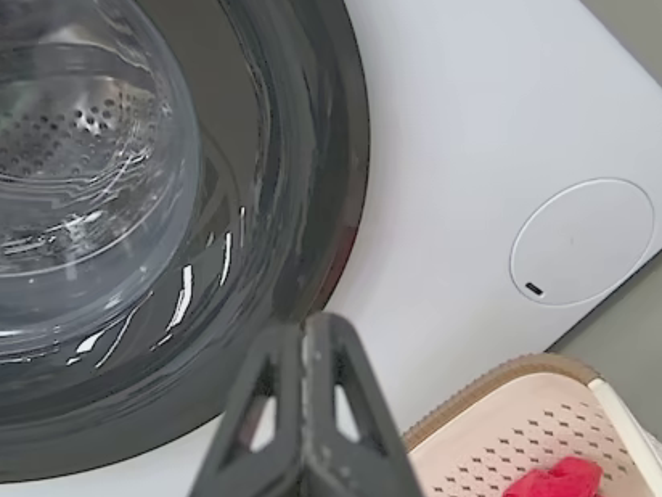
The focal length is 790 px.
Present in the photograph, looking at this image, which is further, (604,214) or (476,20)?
(604,214)

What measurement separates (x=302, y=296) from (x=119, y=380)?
0.473 feet

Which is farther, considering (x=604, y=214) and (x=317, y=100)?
(x=604, y=214)

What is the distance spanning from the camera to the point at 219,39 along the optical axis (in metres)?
0.415

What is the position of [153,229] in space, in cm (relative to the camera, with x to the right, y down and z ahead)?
(-11.7, -1.2, 50.9)

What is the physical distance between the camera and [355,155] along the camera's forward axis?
464 millimetres

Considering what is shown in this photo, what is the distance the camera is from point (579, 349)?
2.069 ft

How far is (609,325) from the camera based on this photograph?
620 mm

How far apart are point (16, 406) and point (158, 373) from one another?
0.104 meters

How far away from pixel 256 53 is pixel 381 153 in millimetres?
111

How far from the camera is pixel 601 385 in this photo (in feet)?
1.421

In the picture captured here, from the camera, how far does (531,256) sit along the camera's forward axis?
22.45 inches

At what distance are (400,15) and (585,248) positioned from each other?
0.239 meters

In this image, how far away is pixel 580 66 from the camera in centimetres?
48.2

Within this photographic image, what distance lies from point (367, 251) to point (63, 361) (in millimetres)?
223

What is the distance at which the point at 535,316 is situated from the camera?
60.9cm

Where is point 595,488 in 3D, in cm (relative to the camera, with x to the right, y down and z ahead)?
(16.1, 14.7, 49.6)

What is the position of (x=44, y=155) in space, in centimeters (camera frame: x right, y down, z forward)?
(-18.4, -5.9, 49.1)

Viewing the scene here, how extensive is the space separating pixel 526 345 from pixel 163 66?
0.358 m

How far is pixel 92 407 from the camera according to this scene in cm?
55.2

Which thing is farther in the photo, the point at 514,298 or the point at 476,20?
the point at 514,298
